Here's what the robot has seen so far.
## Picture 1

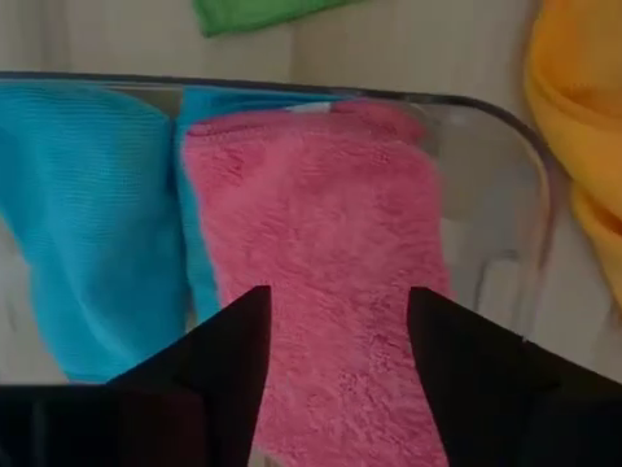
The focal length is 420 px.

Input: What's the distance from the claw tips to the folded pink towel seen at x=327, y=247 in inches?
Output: around 1.4 inches
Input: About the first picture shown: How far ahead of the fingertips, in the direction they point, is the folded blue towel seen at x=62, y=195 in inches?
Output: around 2.8 inches
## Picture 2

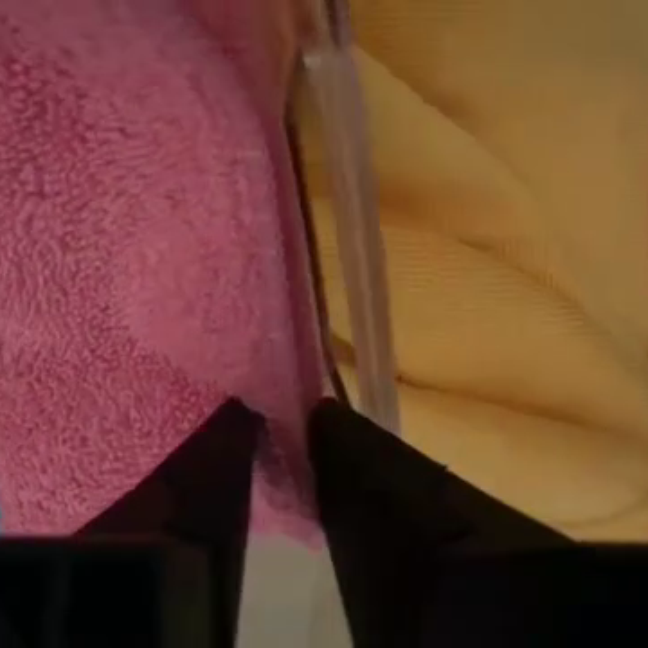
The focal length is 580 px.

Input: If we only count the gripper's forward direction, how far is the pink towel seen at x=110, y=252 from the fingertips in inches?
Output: around 0.3 inches
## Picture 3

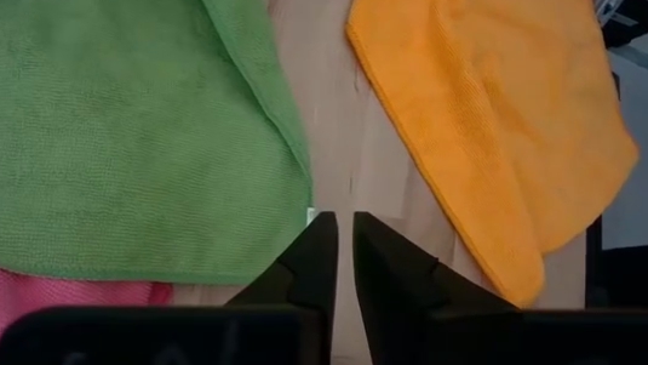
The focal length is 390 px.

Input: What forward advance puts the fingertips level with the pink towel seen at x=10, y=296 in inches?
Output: around 2.1 inches
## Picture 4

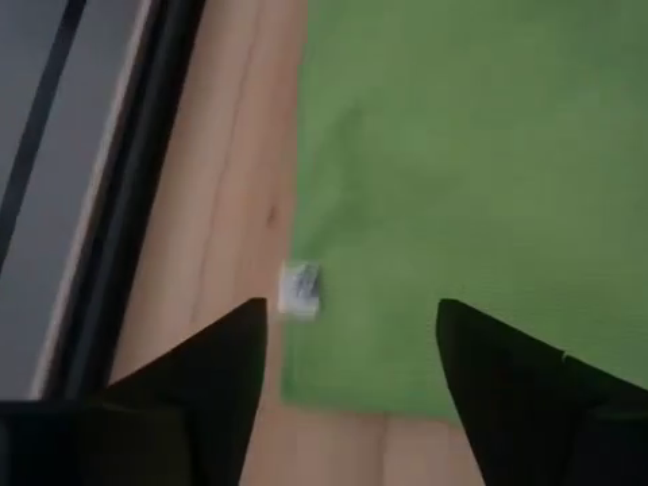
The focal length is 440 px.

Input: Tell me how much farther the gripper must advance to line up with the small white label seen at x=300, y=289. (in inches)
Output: around 3.0 inches
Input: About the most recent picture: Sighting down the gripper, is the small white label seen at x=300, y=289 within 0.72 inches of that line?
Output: nope
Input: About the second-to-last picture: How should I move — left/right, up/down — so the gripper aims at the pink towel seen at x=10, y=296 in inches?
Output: 6.1 inches to the left / 2.6 inches down
